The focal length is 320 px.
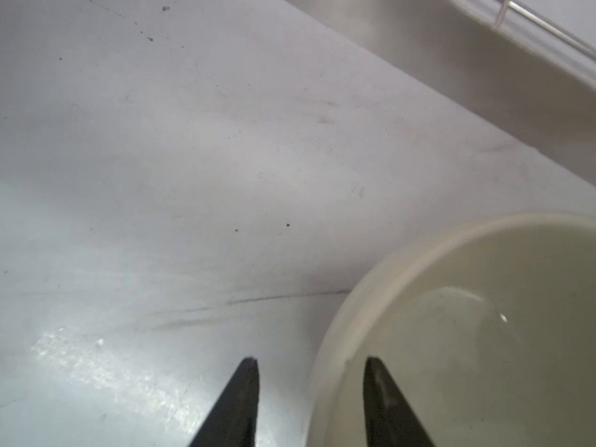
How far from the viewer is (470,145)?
0.134 metres

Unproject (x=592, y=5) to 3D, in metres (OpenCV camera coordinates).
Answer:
(0.138, -0.095, 0.134)

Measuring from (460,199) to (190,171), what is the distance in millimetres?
114

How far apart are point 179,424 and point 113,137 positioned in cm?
10.8

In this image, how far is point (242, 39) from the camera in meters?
0.129

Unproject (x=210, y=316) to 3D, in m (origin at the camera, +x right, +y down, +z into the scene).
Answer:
(-0.034, 0.034, 0.129)

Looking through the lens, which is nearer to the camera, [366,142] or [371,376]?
[371,376]

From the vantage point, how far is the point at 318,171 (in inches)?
5.14

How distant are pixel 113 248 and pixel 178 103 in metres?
0.060

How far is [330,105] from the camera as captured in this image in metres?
0.131

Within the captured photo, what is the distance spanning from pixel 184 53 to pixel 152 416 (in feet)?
0.442

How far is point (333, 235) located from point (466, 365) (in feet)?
0.230

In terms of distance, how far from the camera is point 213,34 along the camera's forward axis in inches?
5.04

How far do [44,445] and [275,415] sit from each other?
3.34 inches

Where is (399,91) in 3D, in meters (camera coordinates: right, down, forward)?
(0.044, -0.054, 0.132)

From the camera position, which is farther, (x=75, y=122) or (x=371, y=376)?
(x=75, y=122)

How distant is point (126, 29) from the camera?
0.126 meters

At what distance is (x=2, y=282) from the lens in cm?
12.5

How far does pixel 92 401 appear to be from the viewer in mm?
127

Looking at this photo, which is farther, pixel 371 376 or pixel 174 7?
pixel 174 7

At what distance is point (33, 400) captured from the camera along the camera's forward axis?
0.414 feet
